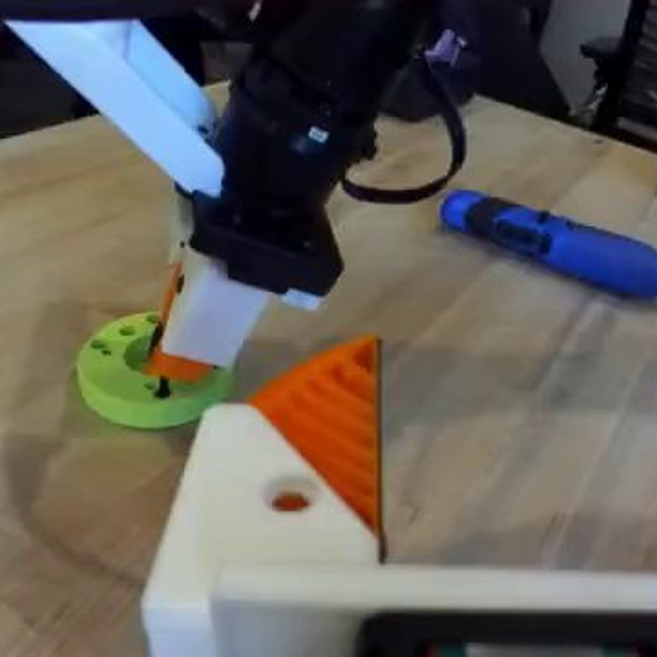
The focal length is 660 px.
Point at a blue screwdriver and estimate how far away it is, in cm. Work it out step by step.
Position in the image: (586, 252)
Opposite edges: (560, 271), (578, 223)
Span in pixels = sqrt((578 - 560)^2 + (271 - 223)^2) = 51 px
True span: about 4.3 cm
Distance from the camera = focal length * true span / span in pixels = 660 * 4.3 / 51 = 55.6 cm
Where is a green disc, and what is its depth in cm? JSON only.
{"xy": [115, 385], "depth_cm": 35.8}
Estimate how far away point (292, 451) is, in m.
0.122
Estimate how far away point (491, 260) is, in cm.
57.5
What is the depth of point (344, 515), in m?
0.107
